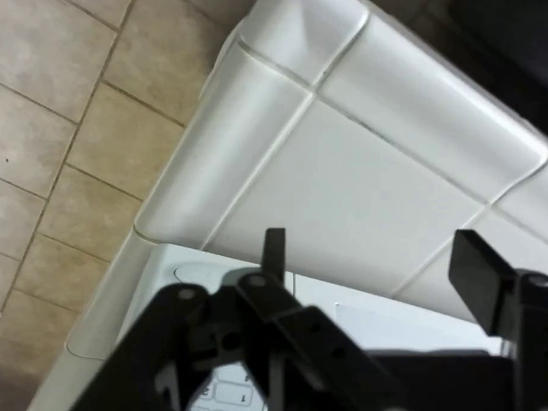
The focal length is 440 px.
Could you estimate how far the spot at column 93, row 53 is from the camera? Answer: around 1176 mm
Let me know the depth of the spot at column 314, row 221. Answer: around 318 mm
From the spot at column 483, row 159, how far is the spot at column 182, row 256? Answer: around 208 mm
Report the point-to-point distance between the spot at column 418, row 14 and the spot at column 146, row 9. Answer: around 678 mm
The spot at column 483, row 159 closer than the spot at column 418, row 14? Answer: yes
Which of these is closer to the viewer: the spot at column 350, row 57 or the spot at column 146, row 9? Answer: the spot at column 350, row 57
